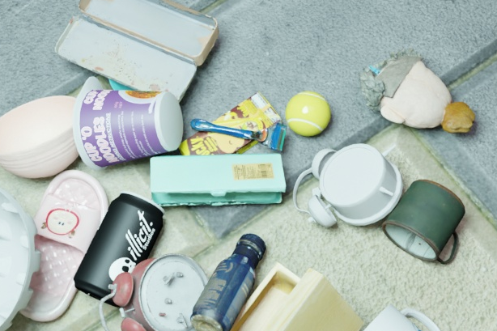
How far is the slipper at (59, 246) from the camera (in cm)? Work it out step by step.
Opposite edges: (85, 172), (30, 319)
True size across the view ~ 22.1 cm
Size in pixels = sqrt((85 - 30)**2 + (319 - 172)**2) = 157 px
Focal length ~ 740 px
Depth = focal length * true size / size in pixels = 740 * 22.1 / 157 = 104.2 cm
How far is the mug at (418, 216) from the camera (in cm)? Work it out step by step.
Opposite edges: (386, 216), (453, 258)
True size across the view ~ 10.7 cm
Size in pixels = sqrt((453 - 386)**2 + (258 - 216)**2) = 79 px
Depth = focal length * true size / size in pixels = 740 * 10.7 / 79 = 100.2 cm
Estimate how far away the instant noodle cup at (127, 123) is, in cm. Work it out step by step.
Opposite edges: (72, 123), (183, 123)
True size across the view ~ 15.7 cm
Size in pixels = 183 - 72 = 111 px
Depth = focal length * true size / size in pixels = 740 * 15.7 / 111 = 104.7 cm
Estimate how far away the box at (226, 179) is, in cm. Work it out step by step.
Opposite edges: (150, 182), (285, 178)
True size across the view ~ 18.7 cm
Size in pixels = sqrt((285 - 150)**2 + (182 - 178)**2) = 135 px
Depth = focal length * true size / size in pixels = 740 * 18.7 / 135 = 102.5 cm
